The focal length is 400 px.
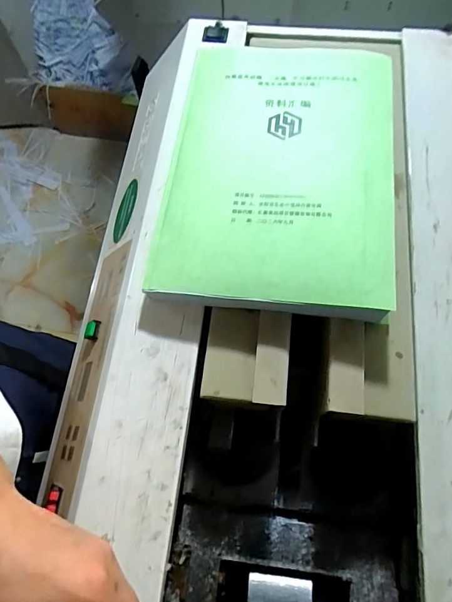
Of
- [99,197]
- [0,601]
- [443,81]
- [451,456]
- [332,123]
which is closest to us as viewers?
[0,601]

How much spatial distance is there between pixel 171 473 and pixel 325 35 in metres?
0.52

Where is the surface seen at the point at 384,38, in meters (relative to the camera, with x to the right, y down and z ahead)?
(0.189, -0.312, 0.480)

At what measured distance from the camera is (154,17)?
0.67m

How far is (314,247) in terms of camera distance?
0.35 m

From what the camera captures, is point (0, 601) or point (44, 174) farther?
point (44, 174)

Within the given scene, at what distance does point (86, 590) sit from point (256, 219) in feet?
0.96

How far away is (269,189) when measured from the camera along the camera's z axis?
37.6 cm

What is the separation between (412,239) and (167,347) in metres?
0.26

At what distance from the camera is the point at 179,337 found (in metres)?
0.36

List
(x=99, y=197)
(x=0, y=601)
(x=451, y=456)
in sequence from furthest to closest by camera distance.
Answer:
(x=99, y=197)
(x=451, y=456)
(x=0, y=601)

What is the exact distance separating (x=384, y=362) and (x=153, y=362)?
0.20 m

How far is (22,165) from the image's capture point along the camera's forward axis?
162.2 cm

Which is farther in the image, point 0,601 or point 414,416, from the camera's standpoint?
point 414,416

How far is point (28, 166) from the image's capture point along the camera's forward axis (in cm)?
162.2

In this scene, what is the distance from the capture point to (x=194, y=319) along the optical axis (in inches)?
14.45

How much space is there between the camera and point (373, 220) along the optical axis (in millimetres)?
346

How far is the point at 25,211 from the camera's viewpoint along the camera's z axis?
150.6 cm

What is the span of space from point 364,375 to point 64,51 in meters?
1.69

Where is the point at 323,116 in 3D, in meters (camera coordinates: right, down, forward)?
(0.097, -0.183, 0.401)

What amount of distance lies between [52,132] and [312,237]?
1.62m

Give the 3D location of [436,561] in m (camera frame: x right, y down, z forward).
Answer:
(0.159, 0.197, 0.306)

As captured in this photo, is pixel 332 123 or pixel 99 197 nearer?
pixel 332 123
